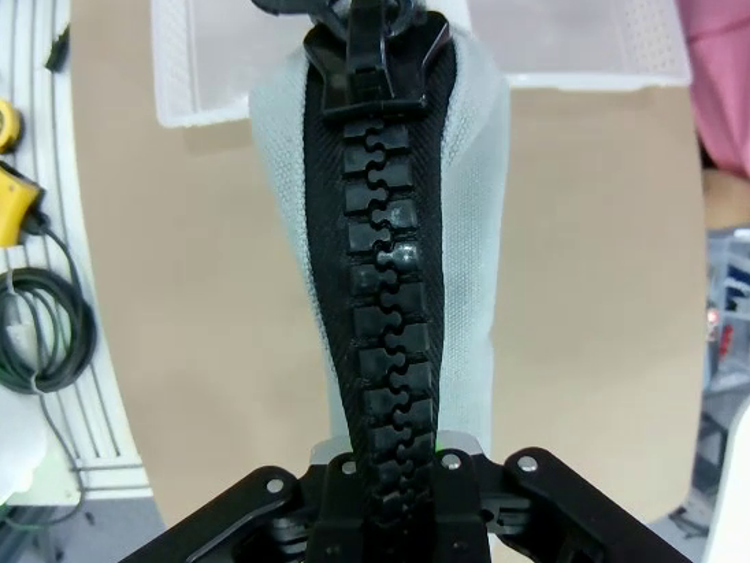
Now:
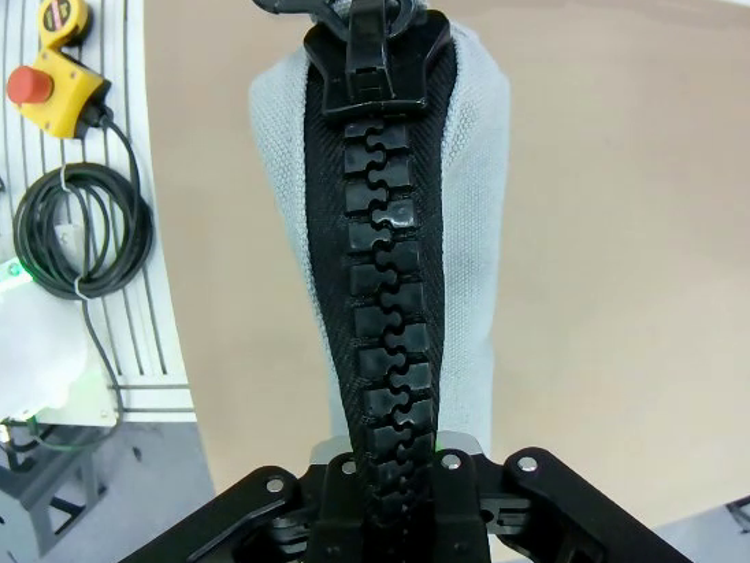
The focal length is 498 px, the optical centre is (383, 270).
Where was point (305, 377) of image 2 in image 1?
[245, 459]
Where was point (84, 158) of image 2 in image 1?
[27, 263]
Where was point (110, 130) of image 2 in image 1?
[48, 237]
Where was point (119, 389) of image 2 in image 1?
[79, 471]
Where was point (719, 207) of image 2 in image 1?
[599, 279]
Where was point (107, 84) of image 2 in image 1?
[42, 192]
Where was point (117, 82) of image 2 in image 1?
[51, 189]
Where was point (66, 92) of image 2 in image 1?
[7, 204]
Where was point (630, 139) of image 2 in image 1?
[511, 232]
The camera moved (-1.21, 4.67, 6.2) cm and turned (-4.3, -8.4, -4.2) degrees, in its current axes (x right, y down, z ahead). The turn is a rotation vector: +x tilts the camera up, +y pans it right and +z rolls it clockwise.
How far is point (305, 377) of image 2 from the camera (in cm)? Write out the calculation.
Same point in image 1: (245, 459)
Lens distortion: too large to triangulate
Depth ~ 37.2 cm
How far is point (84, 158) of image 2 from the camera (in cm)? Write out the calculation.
Same point in image 1: (27, 263)
Lens distortion: too large to triangulate
Depth ~ 46.1 cm
